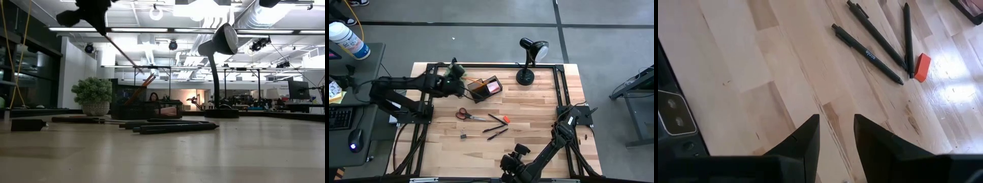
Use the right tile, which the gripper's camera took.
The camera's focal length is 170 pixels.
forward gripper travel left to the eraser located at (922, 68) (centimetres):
18.1
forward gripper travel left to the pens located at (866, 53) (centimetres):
15.8
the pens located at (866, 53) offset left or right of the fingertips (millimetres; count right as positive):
+54
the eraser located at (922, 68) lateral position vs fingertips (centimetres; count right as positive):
+15.8
